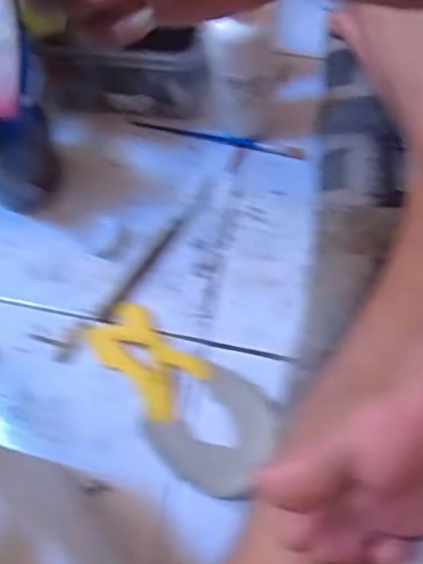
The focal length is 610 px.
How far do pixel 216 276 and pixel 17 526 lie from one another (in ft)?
0.803

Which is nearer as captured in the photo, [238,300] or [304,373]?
[304,373]

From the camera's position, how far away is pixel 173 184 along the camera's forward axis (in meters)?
0.537

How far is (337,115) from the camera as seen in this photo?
0.513 m

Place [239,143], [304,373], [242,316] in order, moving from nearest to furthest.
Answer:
1. [304,373]
2. [242,316]
3. [239,143]

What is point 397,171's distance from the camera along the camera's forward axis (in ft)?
1.584

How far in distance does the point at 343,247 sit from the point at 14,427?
0.927 ft

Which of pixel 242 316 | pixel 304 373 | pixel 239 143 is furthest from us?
pixel 239 143

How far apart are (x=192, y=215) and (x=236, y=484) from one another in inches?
8.40

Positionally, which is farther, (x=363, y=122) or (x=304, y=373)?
(x=363, y=122)

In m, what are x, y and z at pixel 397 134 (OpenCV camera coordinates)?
(0.157, -0.124, 0.496)

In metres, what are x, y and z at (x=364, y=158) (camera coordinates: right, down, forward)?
(0.126, -0.102, 0.490)

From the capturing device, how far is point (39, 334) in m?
0.497

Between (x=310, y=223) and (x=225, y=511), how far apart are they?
22.8cm

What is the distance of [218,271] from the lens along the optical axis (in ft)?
1.664

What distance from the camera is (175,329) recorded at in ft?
1.615

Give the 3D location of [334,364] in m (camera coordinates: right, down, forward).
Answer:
(0.082, 0.054, 0.420)

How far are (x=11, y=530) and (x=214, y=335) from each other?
0.708 ft

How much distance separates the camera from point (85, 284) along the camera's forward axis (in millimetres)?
513

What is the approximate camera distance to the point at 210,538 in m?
0.425

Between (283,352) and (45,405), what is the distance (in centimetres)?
18.6

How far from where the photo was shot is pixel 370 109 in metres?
0.508

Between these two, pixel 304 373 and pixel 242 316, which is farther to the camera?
pixel 242 316
